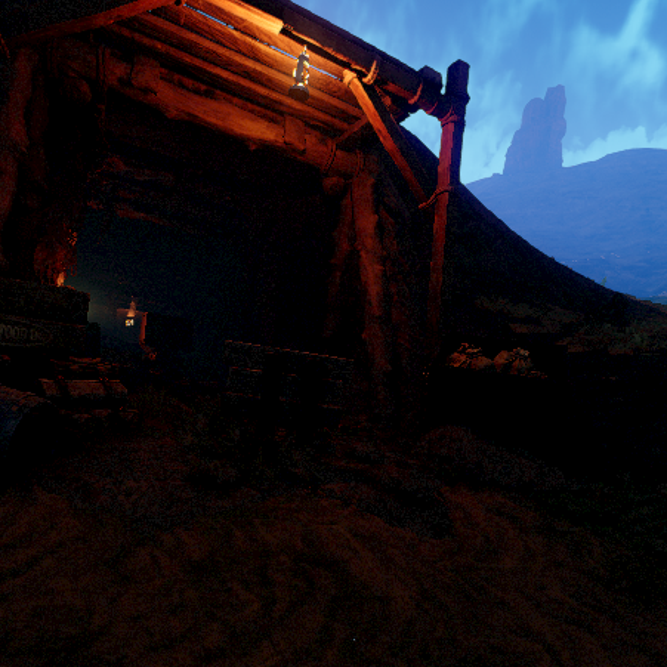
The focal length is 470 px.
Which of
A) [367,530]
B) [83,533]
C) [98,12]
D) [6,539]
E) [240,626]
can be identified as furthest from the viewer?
[98,12]

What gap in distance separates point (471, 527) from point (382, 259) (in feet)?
16.1

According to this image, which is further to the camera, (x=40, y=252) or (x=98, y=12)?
(x=40, y=252)

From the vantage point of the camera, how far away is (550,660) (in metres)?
2.00

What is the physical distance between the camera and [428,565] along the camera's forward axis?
2809 millimetres

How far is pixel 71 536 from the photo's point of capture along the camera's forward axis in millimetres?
2460

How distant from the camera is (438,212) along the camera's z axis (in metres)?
6.40

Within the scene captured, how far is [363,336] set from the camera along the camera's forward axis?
23.1 feet

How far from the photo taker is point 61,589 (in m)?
2.01

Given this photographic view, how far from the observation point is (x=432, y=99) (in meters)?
6.18

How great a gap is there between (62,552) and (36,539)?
7.6 inches

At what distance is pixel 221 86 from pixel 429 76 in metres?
3.04

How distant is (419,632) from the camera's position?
210cm

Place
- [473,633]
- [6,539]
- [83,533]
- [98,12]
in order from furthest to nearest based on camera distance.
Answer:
[98,12], [83,533], [6,539], [473,633]

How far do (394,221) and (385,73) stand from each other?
2812mm

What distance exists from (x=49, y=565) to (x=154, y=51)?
21.7 ft

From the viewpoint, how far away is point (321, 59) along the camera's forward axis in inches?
250

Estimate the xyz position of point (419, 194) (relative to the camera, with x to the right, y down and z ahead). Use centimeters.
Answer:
(116, -178, 644)

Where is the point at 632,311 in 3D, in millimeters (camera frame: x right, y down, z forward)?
(6429, -433, 9875)

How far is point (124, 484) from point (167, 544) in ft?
2.41

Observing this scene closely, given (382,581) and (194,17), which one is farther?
(194,17)

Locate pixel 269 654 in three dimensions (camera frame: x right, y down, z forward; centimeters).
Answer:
(-26, 131, 179)

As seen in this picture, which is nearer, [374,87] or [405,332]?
[374,87]
